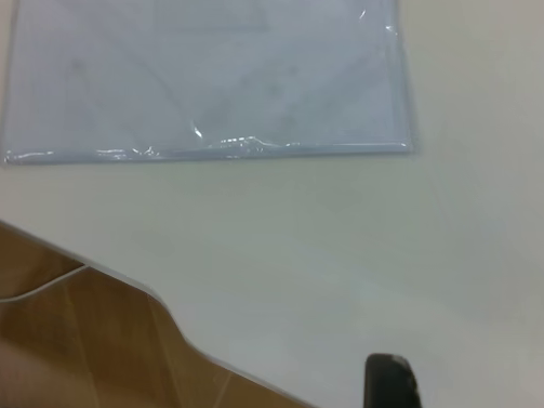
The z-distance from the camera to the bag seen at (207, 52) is 54.0 centimeters.
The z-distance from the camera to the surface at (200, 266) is 46.9 centimeters.
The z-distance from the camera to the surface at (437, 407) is 43.2 centimeters.
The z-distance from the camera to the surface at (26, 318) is 132.3 centimeters.
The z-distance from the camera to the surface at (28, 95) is 52.4 centimeters.
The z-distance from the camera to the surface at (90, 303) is 133.5 centimeters.
